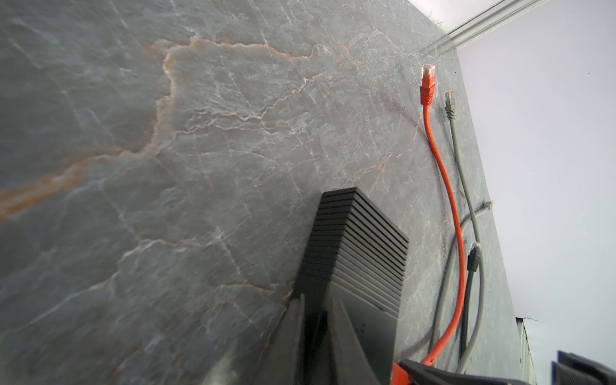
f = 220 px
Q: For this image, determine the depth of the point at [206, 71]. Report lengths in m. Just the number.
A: 0.103
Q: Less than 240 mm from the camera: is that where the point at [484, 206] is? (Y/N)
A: N.
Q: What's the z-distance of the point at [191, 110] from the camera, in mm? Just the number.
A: 96
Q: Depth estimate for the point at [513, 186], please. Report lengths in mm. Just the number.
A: 512
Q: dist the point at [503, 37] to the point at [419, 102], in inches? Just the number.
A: 16.4
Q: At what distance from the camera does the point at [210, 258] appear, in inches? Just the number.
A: 3.7
